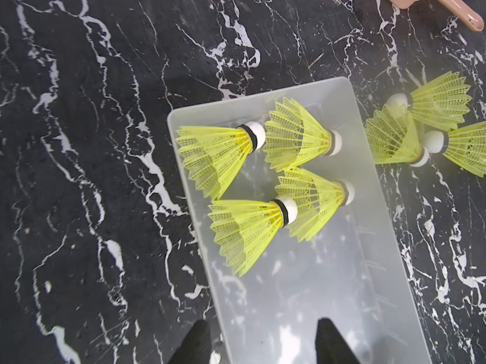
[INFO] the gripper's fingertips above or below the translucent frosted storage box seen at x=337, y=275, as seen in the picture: below
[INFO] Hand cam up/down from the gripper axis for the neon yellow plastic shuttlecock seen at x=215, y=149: up
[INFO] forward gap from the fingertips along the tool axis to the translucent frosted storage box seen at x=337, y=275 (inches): 6.0
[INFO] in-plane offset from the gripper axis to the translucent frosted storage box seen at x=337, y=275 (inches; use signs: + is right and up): [3.0, -5.0]
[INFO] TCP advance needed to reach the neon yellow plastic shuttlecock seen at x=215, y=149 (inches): 5.5
